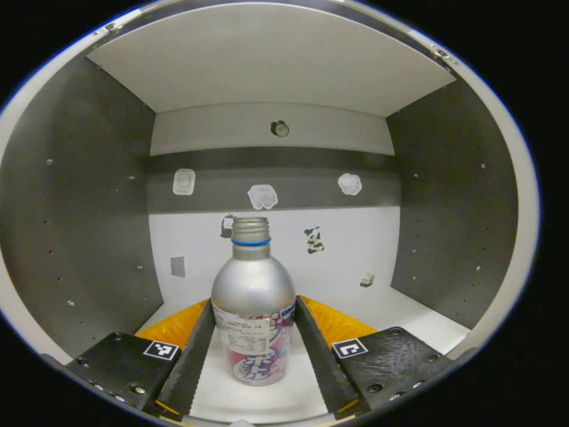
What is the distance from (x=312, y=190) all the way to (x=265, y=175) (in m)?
0.082

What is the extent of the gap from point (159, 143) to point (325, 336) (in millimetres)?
376

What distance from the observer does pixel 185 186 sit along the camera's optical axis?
27.5cm

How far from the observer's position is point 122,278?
6.76 inches

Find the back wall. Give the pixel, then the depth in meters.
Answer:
[352,249], 0.325 meters

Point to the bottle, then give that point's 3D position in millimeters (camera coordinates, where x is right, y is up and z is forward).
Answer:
(253, 309), at (-17, -66, 101)

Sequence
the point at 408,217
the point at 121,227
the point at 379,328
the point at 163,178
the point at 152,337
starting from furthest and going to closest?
the point at 408,217 > the point at 163,178 > the point at 379,328 > the point at 121,227 > the point at 152,337

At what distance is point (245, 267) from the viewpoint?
0.113 m

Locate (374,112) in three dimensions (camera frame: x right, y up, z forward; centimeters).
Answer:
(20.2, 24.1, 32.2)

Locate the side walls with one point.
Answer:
(80, 219)

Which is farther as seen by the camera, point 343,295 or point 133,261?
point 343,295

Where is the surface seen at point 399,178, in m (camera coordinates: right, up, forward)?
(0.239, 0.081, 0.332)

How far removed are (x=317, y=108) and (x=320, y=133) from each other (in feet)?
0.217

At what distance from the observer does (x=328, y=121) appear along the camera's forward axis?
0.312 metres

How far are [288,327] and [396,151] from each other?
0.393 meters

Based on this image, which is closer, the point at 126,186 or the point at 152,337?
the point at 152,337

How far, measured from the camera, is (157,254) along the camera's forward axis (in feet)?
0.885

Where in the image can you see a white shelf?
[269,60]

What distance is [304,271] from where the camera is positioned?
31.2 centimetres

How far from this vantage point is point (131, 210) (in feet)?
0.700

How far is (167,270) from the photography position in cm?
27.4
